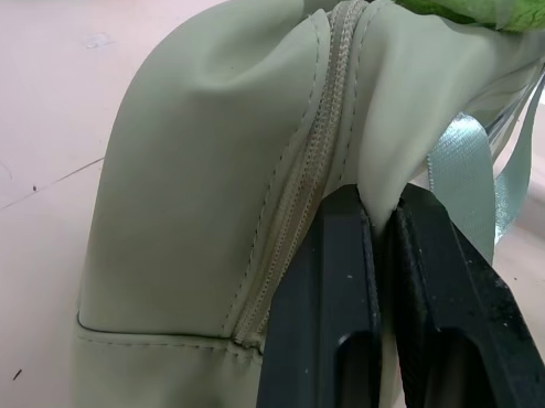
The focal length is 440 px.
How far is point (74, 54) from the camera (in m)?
0.38
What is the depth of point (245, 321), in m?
0.10
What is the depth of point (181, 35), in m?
0.10
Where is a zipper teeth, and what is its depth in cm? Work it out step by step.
Pixel: (302, 194)
Edge pixels: (255, 339), (357, 0)
Apparent size = √((357 - 255)² + (339 - 0)²) = 354 px
Real size ≈ 8.4 cm
Distance from the camera = focal length · real size / apparent size = 440 · 8.4 / 354 = 10.4 cm
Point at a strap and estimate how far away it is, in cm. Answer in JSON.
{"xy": [483, 205], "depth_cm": 11.4}
